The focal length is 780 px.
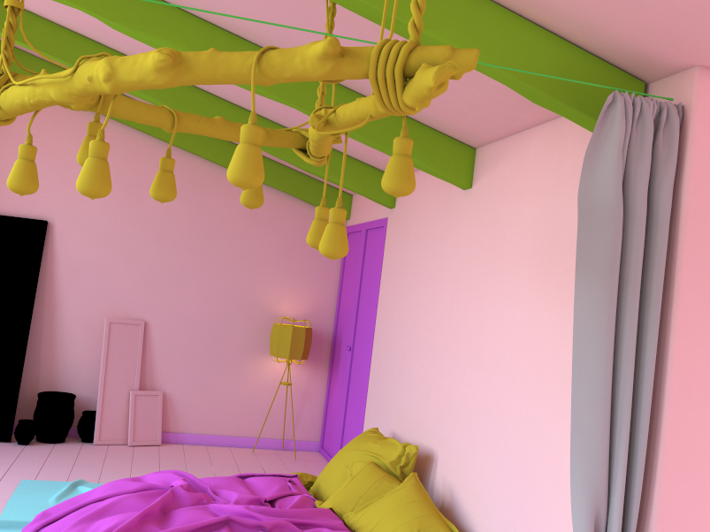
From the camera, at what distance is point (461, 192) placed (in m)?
5.61

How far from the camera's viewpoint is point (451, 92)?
457 cm

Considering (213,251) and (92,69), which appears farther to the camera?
(213,251)

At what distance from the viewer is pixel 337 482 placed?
565 centimetres

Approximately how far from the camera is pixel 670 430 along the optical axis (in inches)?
124

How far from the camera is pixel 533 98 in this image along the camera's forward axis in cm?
347

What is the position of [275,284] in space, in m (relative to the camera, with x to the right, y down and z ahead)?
(-0.89, 0.20, 8.81)

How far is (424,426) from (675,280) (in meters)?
2.94

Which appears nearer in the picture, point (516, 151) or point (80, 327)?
point (516, 151)

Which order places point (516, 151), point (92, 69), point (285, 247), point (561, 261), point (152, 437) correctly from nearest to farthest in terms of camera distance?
point (92, 69), point (561, 261), point (516, 151), point (152, 437), point (285, 247)

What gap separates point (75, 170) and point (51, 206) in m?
0.45

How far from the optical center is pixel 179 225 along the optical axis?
856cm

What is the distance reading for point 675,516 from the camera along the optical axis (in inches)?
124

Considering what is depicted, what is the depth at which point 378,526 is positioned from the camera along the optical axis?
480 cm

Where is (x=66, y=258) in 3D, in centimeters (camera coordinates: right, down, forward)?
(-301, -8, 828)

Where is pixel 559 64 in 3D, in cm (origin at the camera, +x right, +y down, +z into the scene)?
(89, -88, 339)

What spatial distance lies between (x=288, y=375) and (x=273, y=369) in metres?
0.31

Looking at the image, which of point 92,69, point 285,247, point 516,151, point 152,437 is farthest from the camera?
point 285,247

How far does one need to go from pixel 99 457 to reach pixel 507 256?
15.6ft

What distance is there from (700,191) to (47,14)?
5298 millimetres

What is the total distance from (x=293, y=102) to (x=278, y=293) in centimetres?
396

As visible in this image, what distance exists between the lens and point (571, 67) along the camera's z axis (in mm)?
3408

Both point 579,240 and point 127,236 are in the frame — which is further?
point 127,236
